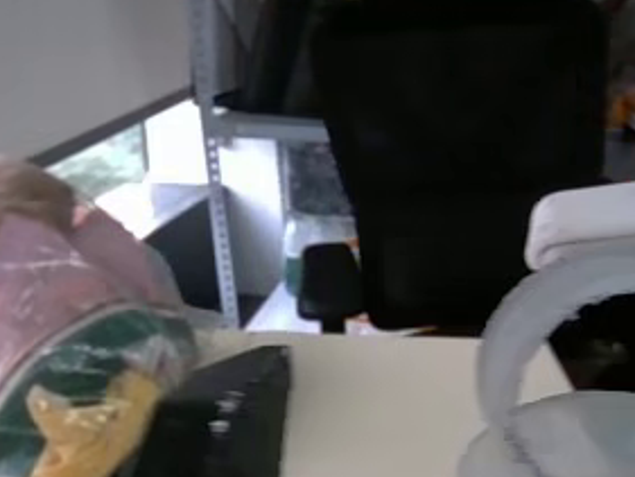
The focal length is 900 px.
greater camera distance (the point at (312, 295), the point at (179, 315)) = the point at (312, 295)
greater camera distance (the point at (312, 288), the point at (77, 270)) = the point at (312, 288)
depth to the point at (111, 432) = 51.5 cm
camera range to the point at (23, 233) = 54.3 cm
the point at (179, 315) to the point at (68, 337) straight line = 10.7 cm
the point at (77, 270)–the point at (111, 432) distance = 10.1 cm
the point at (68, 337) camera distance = 52.2 cm
